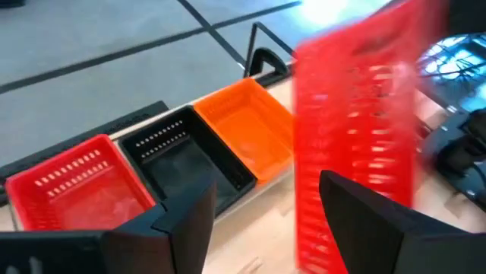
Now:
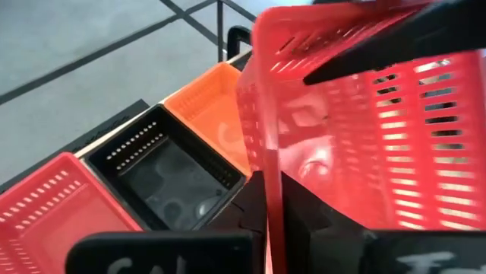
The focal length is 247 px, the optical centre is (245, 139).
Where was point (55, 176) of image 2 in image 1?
[89, 153]
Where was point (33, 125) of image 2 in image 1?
[53, 109]
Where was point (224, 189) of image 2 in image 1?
[234, 189]
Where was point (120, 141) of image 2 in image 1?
[149, 132]
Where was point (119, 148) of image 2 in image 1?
[147, 138]
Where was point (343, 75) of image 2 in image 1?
moved
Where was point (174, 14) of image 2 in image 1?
[201, 26]
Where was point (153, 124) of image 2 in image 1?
[180, 122]
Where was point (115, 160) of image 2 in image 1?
[142, 148]
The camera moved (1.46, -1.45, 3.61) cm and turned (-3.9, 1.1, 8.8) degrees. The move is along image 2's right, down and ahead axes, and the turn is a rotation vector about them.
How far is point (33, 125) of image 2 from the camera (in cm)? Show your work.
Match in image 1: (53, 109)
Lens distortion: small
With the camera's turn undone = (53, 109) rotated by (3.9, -1.1, -8.8) degrees = (40, 122)
Shift in x = 40 - 33 = 7 px, too small to triangulate
Estimated depth: about 139.8 cm
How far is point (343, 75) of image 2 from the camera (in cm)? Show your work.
Match in image 1: it moved, so can't triangulate
Estimated depth: about 9.9 cm
